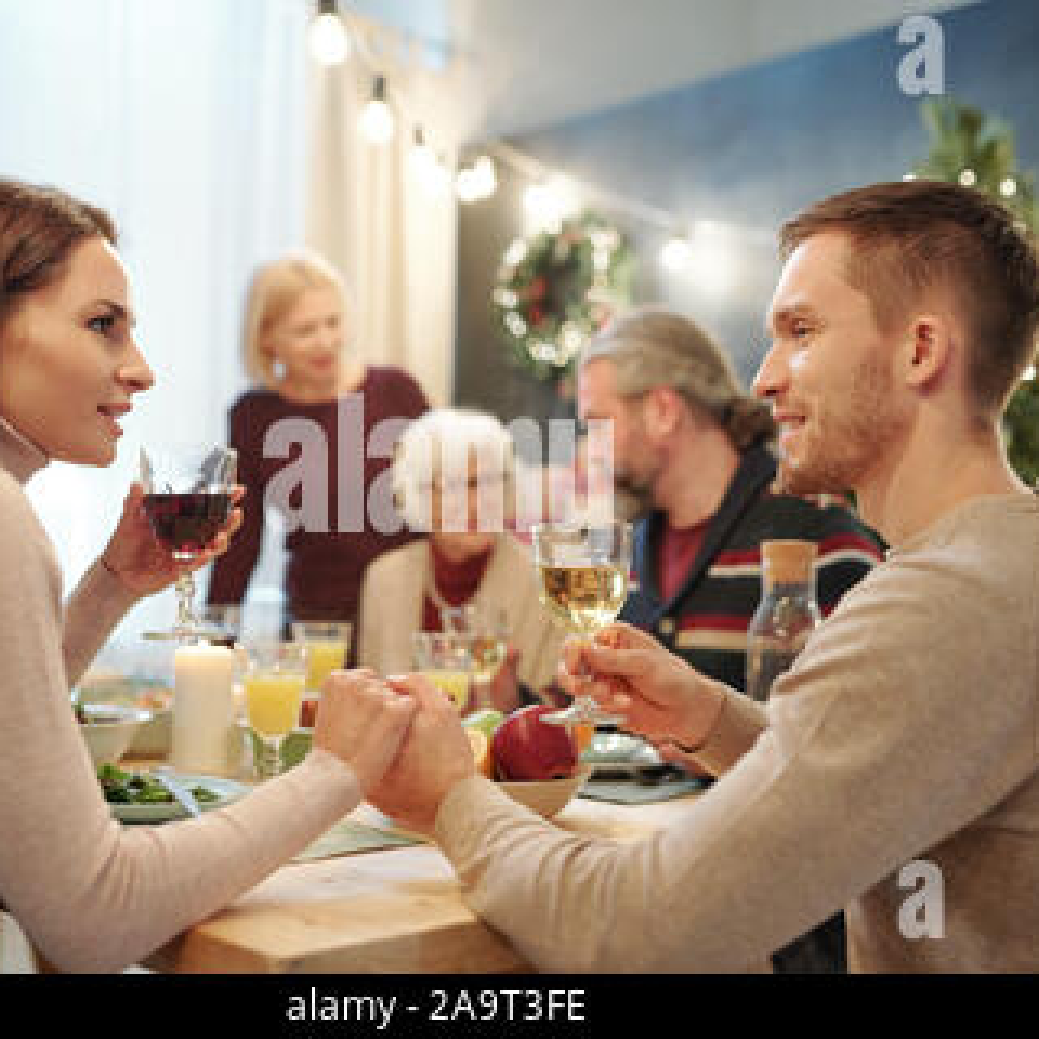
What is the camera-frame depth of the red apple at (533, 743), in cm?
153.6
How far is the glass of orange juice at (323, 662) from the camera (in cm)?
238.1
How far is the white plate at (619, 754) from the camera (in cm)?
195.7
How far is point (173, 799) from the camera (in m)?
1.529
